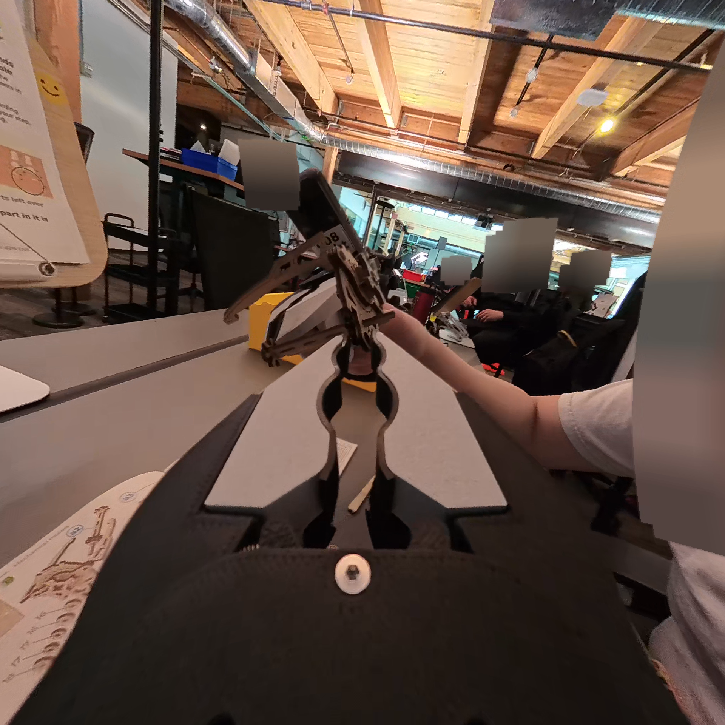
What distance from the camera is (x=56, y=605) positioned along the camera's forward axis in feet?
0.538

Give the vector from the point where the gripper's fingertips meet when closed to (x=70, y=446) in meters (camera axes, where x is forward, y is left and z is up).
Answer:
(0.119, 0.260, -0.089)

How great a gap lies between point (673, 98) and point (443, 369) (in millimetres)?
5479

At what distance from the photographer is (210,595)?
0.048 m

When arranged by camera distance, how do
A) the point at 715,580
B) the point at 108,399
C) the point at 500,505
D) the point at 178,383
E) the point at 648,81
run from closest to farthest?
1. the point at 500,505
2. the point at 715,580
3. the point at 108,399
4. the point at 178,383
5. the point at 648,81

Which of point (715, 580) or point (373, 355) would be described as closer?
point (373, 355)

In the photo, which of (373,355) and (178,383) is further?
(178,383)

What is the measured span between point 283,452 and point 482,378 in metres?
0.348

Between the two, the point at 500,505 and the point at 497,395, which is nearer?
the point at 500,505

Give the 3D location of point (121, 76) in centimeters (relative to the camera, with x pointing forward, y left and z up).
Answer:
(390.8, 309.7, 368.0)

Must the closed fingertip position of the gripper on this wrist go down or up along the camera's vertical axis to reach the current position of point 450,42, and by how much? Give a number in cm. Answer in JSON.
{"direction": "up", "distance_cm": 361.0}

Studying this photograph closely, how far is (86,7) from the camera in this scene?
3402 millimetres

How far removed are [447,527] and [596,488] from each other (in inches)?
89.47

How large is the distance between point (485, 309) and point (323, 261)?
210.3 cm

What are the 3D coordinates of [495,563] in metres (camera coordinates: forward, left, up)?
(0.055, -0.024, -0.036)

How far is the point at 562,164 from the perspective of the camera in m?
4.842

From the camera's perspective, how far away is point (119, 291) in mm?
2817

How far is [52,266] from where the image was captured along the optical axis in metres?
0.273

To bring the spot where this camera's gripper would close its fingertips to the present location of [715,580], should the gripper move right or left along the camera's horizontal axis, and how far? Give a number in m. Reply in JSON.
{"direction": "right", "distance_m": 0.301}

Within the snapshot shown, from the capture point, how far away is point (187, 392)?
1.310ft

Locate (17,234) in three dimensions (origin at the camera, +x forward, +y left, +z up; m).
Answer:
(0.262, 0.297, 0.110)

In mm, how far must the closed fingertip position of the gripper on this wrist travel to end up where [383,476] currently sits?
91

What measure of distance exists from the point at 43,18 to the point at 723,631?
354.4 cm

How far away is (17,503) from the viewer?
0.215 m

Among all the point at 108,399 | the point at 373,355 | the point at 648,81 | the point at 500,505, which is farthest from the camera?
the point at 648,81

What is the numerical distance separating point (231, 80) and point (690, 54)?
5.546 meters

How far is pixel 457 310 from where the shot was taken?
2.368 meters
